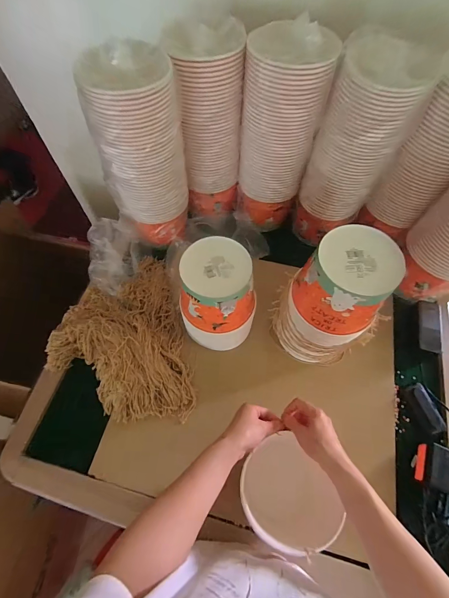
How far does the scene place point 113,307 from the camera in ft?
2.313

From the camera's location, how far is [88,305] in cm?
71.7

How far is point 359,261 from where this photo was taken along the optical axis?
454 millimetres

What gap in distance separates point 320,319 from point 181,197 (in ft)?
1.465

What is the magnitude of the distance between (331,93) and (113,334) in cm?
64.6

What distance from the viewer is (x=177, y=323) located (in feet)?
2.335

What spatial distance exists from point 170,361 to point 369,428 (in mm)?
480

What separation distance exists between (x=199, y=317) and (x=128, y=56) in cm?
46.0

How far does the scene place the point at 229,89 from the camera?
56.8cm

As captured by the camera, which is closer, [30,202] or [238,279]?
[238,279]

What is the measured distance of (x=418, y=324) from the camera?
700mm

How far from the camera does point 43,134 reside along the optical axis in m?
1.018

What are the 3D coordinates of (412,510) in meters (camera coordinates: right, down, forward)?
(0.346, 0.390, 0.533)

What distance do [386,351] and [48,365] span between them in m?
0.798

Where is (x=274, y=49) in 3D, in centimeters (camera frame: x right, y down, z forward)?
(9.2, -45.7, 52.9)

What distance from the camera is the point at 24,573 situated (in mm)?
738

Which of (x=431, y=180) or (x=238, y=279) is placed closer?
(x=238, y=279)

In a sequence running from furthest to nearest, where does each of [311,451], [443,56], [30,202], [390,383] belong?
[30,202] > [390,383] > [443,56] > [311,451]

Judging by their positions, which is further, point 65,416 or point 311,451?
point 65,416

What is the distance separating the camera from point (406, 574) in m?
0.331

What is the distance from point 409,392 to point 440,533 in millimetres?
251

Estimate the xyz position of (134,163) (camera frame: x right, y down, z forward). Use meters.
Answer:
(-0.171, -0.257, 0.549)

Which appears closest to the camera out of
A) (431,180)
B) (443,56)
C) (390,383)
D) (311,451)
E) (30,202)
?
(311,451)
